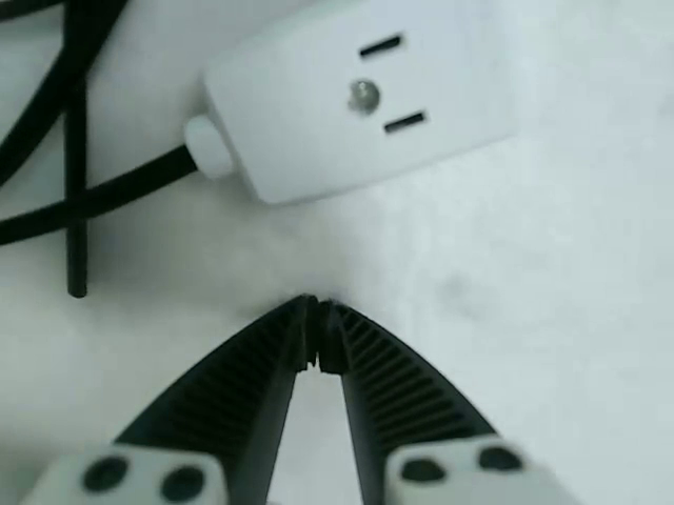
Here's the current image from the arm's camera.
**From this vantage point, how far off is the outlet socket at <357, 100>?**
Approx. 0.080 meters

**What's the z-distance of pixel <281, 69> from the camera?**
Approx. 0.078 meters

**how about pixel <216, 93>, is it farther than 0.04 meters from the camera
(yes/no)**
Yes

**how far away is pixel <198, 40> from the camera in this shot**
Approx. 0.097 meters

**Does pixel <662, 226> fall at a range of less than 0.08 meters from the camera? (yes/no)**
No

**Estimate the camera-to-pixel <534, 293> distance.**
Approx. 0.117 meters

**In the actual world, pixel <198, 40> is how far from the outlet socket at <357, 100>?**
Approx. 0.039 meters

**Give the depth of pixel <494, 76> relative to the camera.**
Approx. 0.078 meters

